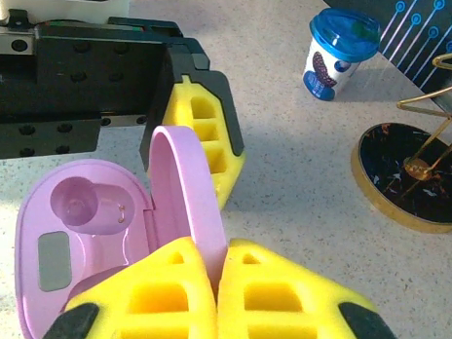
Q1. Within 0.87 cm, is the end effector aimed at the upright lid at 186,184?
A1. Nope.

Q2. What's the camera depth reading for the upright lid at 186,184?
A2. About 9.1 cm.

